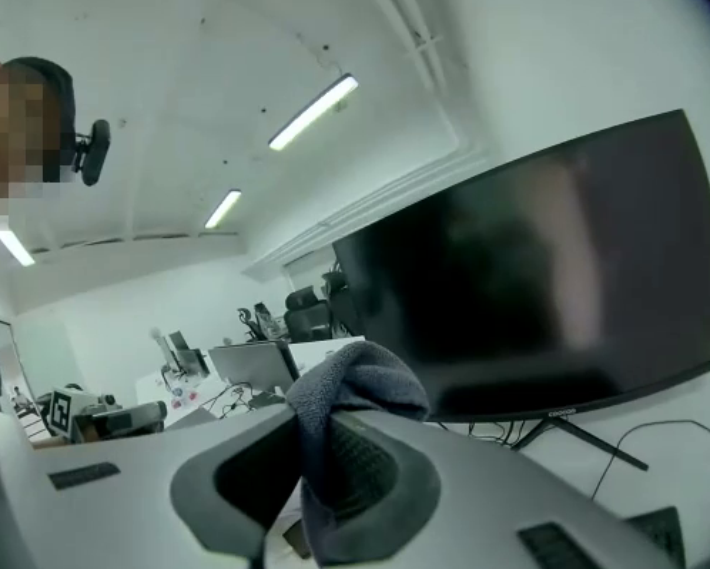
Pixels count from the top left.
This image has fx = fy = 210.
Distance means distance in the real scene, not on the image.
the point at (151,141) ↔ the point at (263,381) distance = 9 ft
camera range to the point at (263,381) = 3 ft
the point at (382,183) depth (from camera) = 9 ft
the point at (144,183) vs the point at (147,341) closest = the point at (144,183)
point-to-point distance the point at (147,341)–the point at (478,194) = 14 ft
